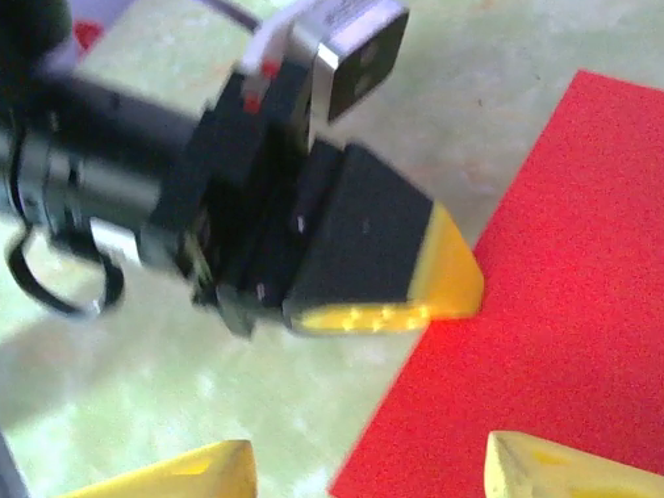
Q: What's the range from the camera to the spot at pixel (x=395, y=302)?
A: about 0.15 m
Q: Find the depth of the spot at pixel (x=316, y=74).
A: about 0.19 m
Q: please estimate depth for the spot at pixel (x=289, y=394)
A: about 0.23 m
Q: How far away from the viewer does the spot at pixel (x=496, y=493) sit?
A: about 0.09 m
Q: Which is closest to the camera between the spot at pixel (x=238, y=294) and the spot at pixel (x=359, y=405)?
A: the spot at pixel (x=238, y=294)
Q: Range to the spot at pixel (x=195, y=411)?
A: about 0.26 m
